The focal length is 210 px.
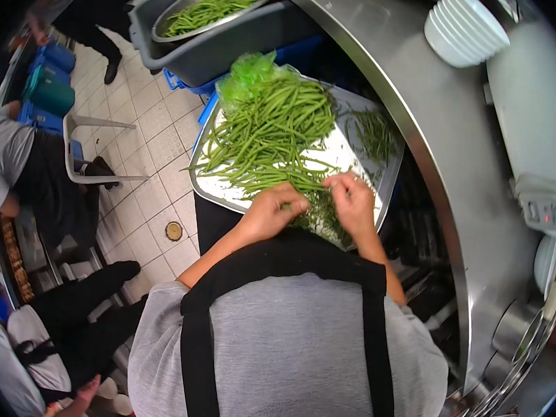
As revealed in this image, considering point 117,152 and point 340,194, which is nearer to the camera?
point 340,194

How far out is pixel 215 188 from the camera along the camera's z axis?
18.40 inches

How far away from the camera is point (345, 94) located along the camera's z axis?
45.9 cm

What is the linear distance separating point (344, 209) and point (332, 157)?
191mm

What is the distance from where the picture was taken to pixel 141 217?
3.411ft

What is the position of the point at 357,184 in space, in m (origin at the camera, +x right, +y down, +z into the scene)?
(0.124, -0.038, 0.315)

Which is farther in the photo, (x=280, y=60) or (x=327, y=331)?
(x=280, y=60)

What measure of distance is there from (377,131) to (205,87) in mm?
441

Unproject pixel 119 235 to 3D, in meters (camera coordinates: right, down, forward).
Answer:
(-0.978, 0.152, 1.041)

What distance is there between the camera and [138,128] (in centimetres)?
103.0

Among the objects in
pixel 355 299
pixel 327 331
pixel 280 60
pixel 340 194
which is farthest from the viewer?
pixel 280 60

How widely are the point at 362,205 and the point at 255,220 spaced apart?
16.5 cm

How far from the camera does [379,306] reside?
0.213m

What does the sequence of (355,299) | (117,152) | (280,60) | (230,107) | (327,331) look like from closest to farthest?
(327,331), (355,299), (230,107), (280,60), (117,152)

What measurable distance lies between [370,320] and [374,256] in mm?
154

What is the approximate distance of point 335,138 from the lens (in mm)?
462

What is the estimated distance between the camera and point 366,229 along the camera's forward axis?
318mm

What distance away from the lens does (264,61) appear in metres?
0.422

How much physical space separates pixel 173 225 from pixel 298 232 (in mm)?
928

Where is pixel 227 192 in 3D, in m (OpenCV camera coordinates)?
(-0.113, -0.036, 0.465)

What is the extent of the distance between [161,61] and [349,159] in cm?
45.0

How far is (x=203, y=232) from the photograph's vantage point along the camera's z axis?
1.824ft
